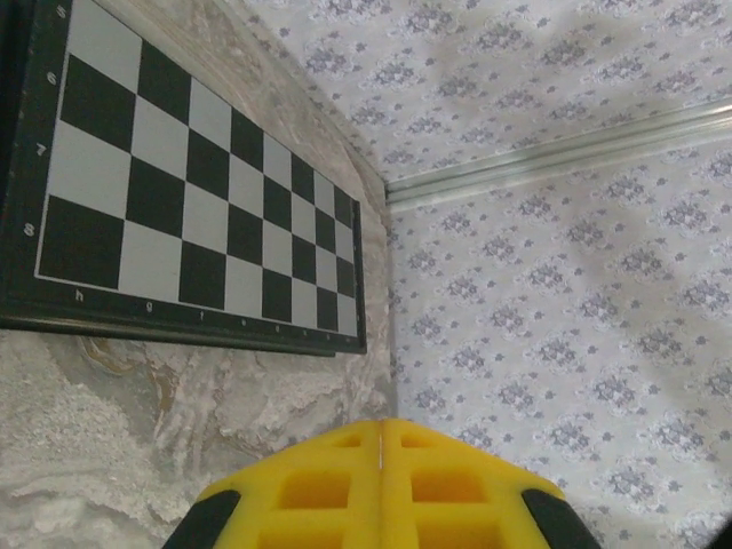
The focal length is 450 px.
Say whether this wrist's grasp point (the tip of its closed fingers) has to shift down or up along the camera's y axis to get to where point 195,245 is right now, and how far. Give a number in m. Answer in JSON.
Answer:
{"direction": "up", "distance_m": 0.054}

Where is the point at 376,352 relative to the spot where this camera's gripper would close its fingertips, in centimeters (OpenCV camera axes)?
(0.6, 7.1, 52.3)

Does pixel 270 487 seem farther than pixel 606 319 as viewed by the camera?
No

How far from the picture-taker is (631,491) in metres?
0.56

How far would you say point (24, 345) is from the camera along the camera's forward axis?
22.7 cm

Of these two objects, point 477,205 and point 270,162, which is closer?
point 270,162

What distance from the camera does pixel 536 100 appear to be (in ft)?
2.00

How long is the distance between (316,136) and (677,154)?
0.52 m

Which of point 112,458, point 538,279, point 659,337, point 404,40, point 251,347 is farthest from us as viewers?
point 538,279

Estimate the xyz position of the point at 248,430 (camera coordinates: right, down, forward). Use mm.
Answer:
(-101, 127, 366)

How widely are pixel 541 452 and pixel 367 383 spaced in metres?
0.27

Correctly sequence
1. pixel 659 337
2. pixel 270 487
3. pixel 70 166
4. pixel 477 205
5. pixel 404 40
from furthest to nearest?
pixel 477 205 > pixel 659 337 > pixel 404 40 > pixel 70 166 > pixel 270 487

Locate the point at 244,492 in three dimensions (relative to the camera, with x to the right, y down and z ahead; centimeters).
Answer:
(-1.8, 3.1, 6.3)

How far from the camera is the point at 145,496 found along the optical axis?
274 mm

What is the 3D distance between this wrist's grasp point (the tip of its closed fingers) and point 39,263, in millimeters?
191

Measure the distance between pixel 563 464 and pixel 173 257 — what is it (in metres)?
0.57

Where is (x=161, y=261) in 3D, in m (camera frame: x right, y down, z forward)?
(-0.123, -0.008, 0.263)

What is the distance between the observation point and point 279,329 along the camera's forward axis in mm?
358

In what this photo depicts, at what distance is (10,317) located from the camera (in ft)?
0.62

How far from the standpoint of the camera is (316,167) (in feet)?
1.77

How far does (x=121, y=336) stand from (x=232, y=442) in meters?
0.13

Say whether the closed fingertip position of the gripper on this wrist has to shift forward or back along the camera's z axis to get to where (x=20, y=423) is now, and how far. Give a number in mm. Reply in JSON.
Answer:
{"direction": "forward", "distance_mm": 126}

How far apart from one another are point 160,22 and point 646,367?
0.67 metres

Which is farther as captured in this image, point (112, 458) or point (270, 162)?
point (270, 162)

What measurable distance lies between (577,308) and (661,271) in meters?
0.12

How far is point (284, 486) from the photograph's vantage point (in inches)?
2.70

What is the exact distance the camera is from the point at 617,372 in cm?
60.8
